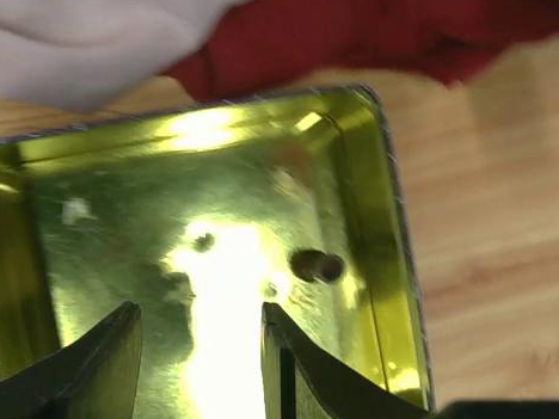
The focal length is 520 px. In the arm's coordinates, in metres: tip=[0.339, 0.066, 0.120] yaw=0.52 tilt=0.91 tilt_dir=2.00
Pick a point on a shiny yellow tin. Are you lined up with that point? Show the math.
Shiny yellow tin: pixel (157, 211)
Going straight down, the gripper lands at: (184, 297)
Gap right in the picture ≈ -0.014 m
Gap up in the picture ≈ 0.040 m
Picture right, in the arm's axes = (cos(yaw), sin(yaw)) = (cos(0.52), sin(0.52)) = (0.868, 0.497)
Picture up, in the arm's axes = (-sin(yaw), cos(yaw)) = (-0.497, 0.868)
Move = gap right × picture right + gap up × picture up = -0.014 × (0.868, 0.497) + 0.040 × (-0.497, 0.868) = (-0.032, 0.028) m
Target = tip + move = (0.339, 0.066) + (-0.032, 0.028) = (0.307, 0.094) m
Length of the move = √((-0.032)² + 0.028²) = 0.043 m
Lined up (within 0.02 m)? 0.043 ≥ 0.02, so no
